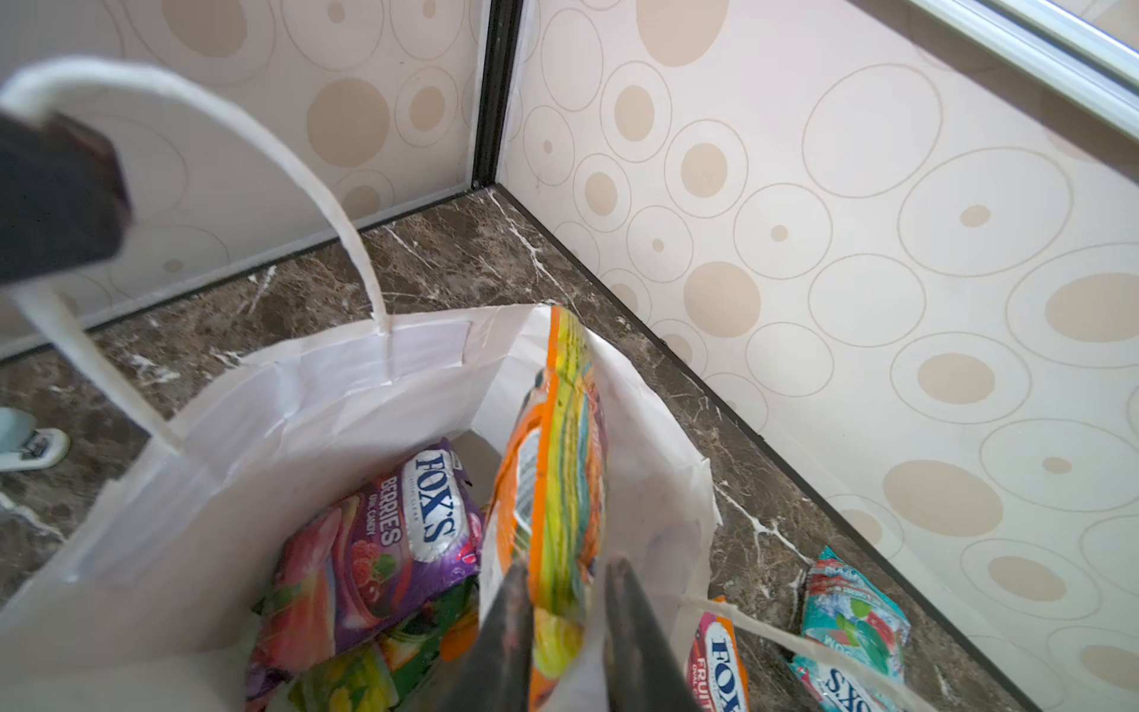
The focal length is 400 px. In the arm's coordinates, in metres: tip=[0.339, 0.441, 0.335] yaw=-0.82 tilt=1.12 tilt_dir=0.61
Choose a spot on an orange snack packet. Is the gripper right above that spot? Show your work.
Orange snack packet: pixel (561, 455)
Spot straight below the gripper: (561, 582)
Offset right in the image ≈ 0.001 m
Offset up in the image ≈ 0.032 m
Image right, in the arm's axes = (cos(yaw), sin(yaw)) = (cos(-0.82), sin(-0.82)) = (0.682, -0.731)
Image up, in the arm's axes = (-sin(yaw), cos(yaw)) = (0.731, 0.682)
Move = offset right * image right + offset up * image up = 0.001 * (0.682, -0.731) + 0.032 * (0.731, 0.682) = (0.024, 0.021) m
Goal = tip + move = (0.339, 0.441) + (0.024, 0.021) = (0.363, 0.462) m
Length of the move = sqrt(0.024^2 + 0.021^2) = 0.032 m
Lined up (within 0.02 m)? 0.032 >= 0.02, so no
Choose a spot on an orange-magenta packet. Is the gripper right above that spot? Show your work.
Orange-magenta packet: pixel (718, 659)
Spot straight below the gripper: (561, 582)
Offset right in the image ≈ 0.242 m
Offset up in the image ≈ -0.012 m
Image right, in the arm's axes = (cos(yaw), sin(yaw)) = (cos(-0.82), sin(-0.82)) = (0.682, -0.731)
Image up, in the arm's axes = (-sin(yaw), cos(yaw)) = (0.731, 0.682)
Move = offset right * image right + offset up * image up = 0.242 * (0.682, -0.731) + (-0.012) * (0.731, 0.682) = (0.156, -0.185) m
Goal = tip + move = (0.339, 0.441) + (0.156, -0.185) = (0.495, 0.256) m
Length of the move = sqrt(0.156^2 + (-0.185)^2) = 0.242 m
Lined up (within 0.02 m)? 0.242 >= 0.02, so no
